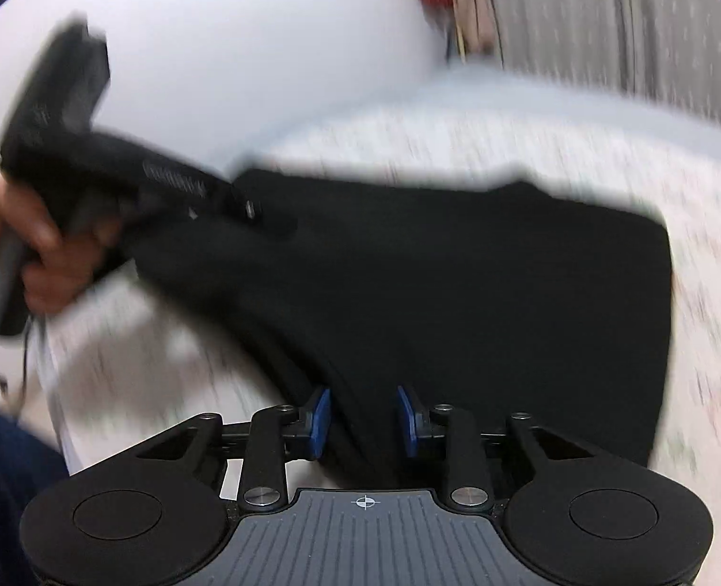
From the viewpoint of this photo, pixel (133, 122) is 93.6cm away.
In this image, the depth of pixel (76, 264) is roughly 15.3cm.
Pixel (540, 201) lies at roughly 22.2cm from the camera.
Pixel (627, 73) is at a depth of 128.1cm.
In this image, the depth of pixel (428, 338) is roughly 16.3cm.
